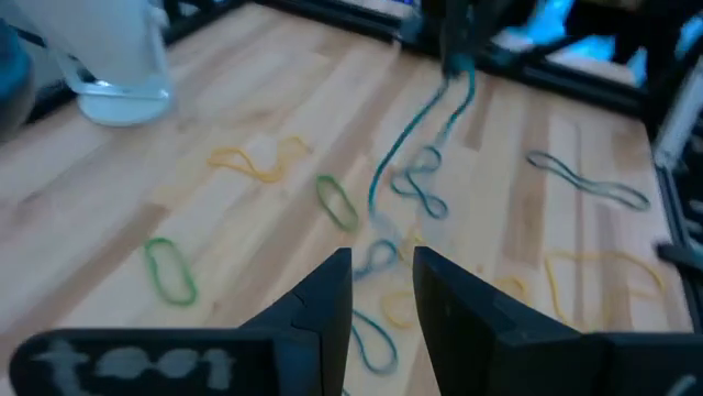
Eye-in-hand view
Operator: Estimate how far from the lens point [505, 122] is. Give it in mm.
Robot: 522 mm
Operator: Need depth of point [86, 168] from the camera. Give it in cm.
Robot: 37.4 cm
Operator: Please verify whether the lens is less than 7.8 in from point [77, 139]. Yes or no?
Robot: No
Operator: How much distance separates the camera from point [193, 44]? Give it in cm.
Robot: 56.2 cm
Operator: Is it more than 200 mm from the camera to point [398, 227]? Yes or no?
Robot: Yes
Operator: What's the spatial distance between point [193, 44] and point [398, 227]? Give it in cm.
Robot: 45.1 cm
